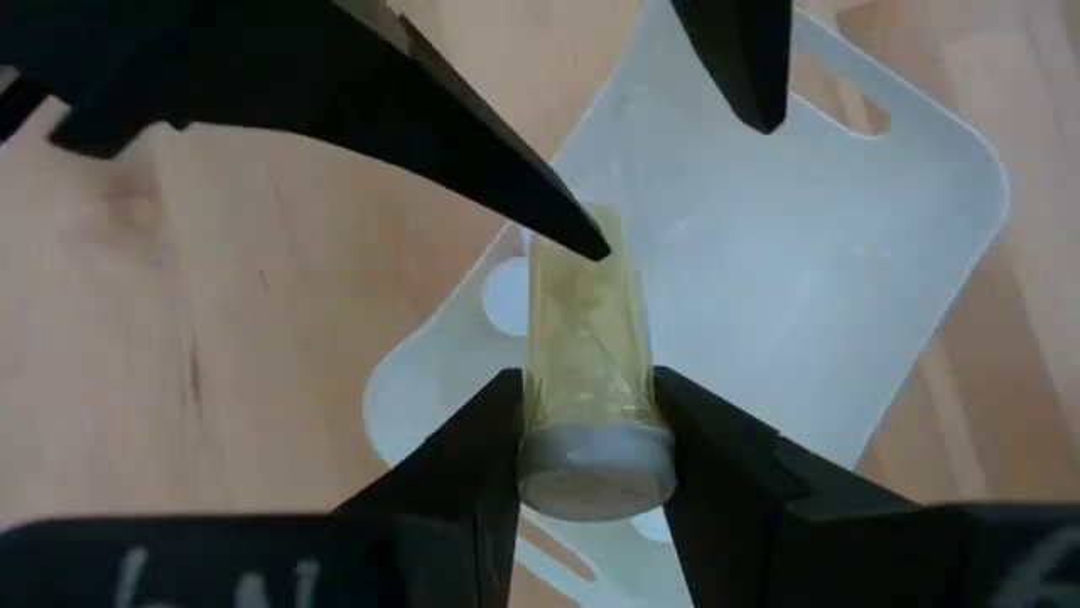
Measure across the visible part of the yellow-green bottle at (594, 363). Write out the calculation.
Physical size: about 2.4 cm
Opposite edges: (527, 363), (652, 363)
Size in pixels = 652 - 527 = 125 px
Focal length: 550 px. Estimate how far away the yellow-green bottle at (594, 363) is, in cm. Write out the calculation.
Depth = focal length * physical size / size in pixels = 550 * 2.4 / 125 = 10.6 cm
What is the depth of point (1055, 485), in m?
0.254
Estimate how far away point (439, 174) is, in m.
0.083
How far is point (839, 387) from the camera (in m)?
0.241
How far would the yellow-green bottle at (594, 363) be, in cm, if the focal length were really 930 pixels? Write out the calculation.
Depth = focal length * physical size / size in pixels = 930 * 2.4 / 125 = 17.9 cm
